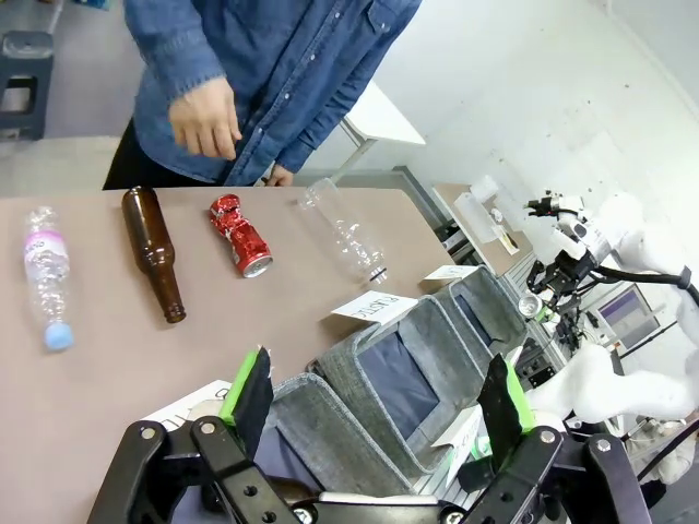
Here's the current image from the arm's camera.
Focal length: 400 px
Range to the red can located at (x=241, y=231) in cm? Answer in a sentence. Relative to the camera, the red can located at (x=241, y=231) sits at a depth of 58.9 cm.
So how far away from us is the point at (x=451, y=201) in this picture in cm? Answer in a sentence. Measured from the camera, the point at (x=451, y=201) is 207.7 cm away.
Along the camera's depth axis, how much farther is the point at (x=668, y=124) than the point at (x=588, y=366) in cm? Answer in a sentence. The camera's distance to the point at (x=668, y=124) is greater than its distance to the point at (x=588, y=366) by 156.8 cm.
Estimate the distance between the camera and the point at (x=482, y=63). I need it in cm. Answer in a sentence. The point at (x=482, y=63) lies at roughly 293.2 cm from the camera.
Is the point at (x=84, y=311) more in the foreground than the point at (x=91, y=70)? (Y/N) Y.
